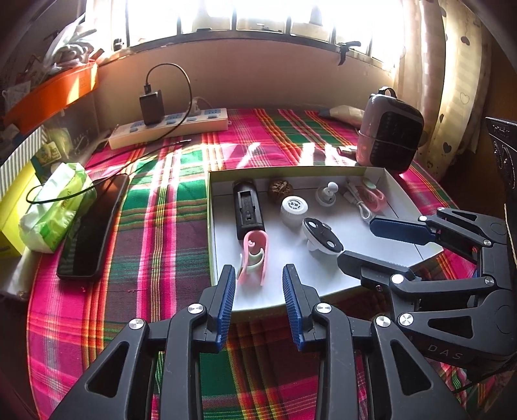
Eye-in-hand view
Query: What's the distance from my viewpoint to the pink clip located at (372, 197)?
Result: 22.1 cm.
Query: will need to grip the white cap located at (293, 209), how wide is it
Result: 2.5 cm.
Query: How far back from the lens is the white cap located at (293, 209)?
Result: 19.4 cm.
